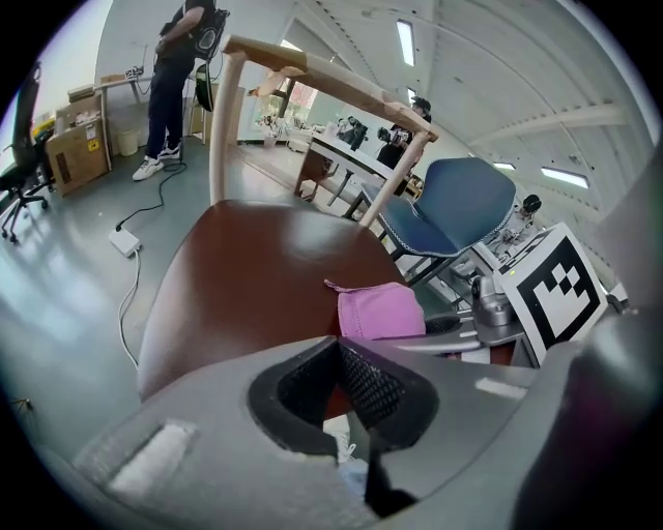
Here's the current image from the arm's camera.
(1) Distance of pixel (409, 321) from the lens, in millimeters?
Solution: 147 millimeters from the camera.
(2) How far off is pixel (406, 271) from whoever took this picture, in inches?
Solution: Looks like 57.9 inches.
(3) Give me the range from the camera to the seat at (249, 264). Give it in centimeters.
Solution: The depth is 18.5 centimeters.
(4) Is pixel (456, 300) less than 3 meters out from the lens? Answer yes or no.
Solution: Yes.
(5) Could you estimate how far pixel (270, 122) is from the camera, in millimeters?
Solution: The depth is 2292 millimeters.
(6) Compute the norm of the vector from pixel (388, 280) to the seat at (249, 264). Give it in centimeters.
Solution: 22.9 centimeters or so.
